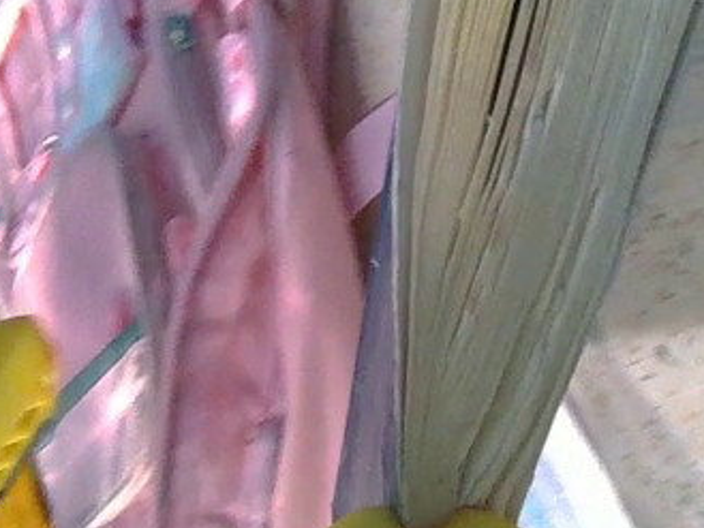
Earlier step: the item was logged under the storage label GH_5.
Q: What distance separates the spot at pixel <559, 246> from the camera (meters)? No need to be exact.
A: Around 0.09 metres
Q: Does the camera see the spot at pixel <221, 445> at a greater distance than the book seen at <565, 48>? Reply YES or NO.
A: YES
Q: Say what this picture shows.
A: A thick book with worn, yellowish page edges is held upright by yellow gripper tips, next to a pink fabric item, with a pale speckled surface behind.
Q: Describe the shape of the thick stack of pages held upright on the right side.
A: It is a tall, roughly wedge-shaped block that narrows toward the bottom.
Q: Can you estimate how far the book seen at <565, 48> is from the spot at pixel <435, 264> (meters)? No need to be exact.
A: Around 0.03 metres
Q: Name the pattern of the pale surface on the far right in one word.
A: Speckled
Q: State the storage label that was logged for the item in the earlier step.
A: The item was logged under the storage label GH_5.
